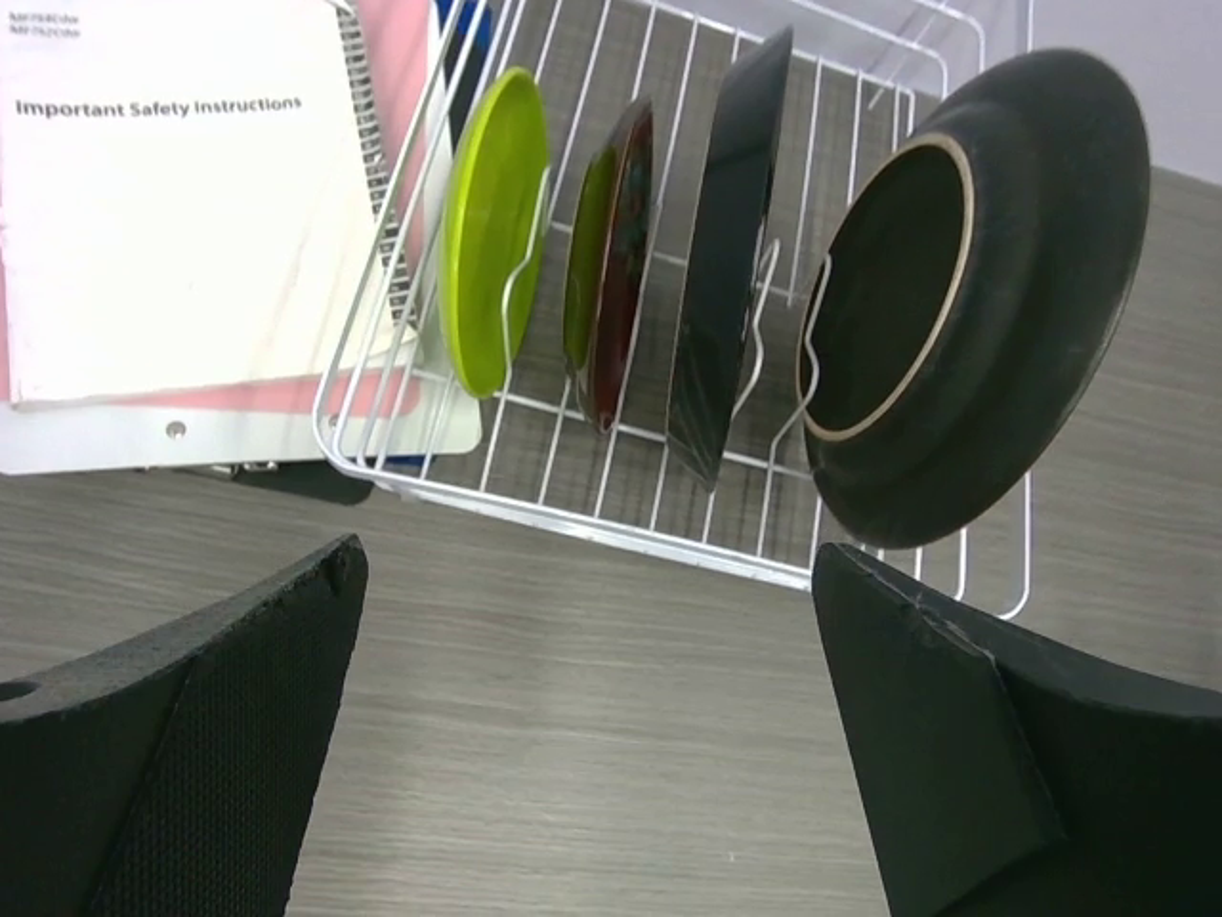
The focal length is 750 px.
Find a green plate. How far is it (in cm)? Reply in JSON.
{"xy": [503, 148], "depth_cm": 31.3}
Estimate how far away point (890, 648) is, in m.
0.110
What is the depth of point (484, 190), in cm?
29.6
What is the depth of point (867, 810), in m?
0.121
